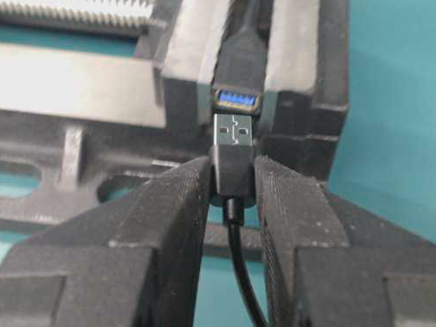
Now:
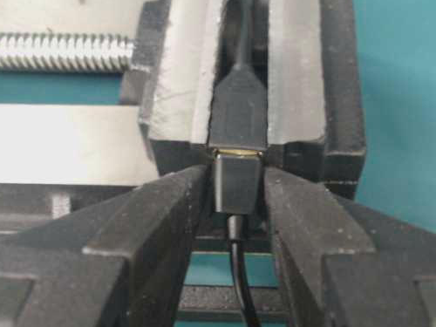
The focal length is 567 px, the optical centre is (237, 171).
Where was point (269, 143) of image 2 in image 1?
[265, 89]
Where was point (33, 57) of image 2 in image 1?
[62, 8]
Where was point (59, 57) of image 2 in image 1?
[86, 12]
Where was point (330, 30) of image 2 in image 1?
[327, 11]
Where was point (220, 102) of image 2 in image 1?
[226, 54]
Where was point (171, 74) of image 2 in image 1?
[186, 27]
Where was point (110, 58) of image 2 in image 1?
[131, 17]
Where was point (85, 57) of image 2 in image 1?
[108, 14]
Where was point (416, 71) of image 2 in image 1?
[402, 67]
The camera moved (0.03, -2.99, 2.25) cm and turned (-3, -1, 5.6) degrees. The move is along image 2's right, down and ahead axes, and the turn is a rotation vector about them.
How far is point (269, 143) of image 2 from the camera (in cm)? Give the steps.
In image 1: (265, 89)
Lens distortion: small
Corrected for the turn = (265, 89) rotated by (3, 1, -5.6) degrees = (266, 56)
Parallax in y = 56 − 143 = -87 px
Pixels from centre = 56 − 171 = -115 px
Depth = (focal length × move down − pixels from centre × move ahead) / parallax = (567 × (-2.99) − (-115) × 2.25) / (-87) = (-1695.33 − (-258.75)) / (-87) = -1436.58 / (-87) = 16.5 cm
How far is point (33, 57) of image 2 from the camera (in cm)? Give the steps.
In image 1: (62, 8)
Lens distortion: small
Corrected for the turn = (62, 8) rotated by (3, 1, -5.6) degrees = (53, -6)
Parallax in y = -6 − 57 = -63 px
Pixels from centre = -6 − 171 = -177 px
Depth = (focal length × move down − pixels from centre × move ahead) / parallax = (567 × (-2.99) − (-177) × 2.25) / (-63) = (-1695.33 − (-398.25)) / (-63) = -1297.08 / (-63) = 20.6 cm
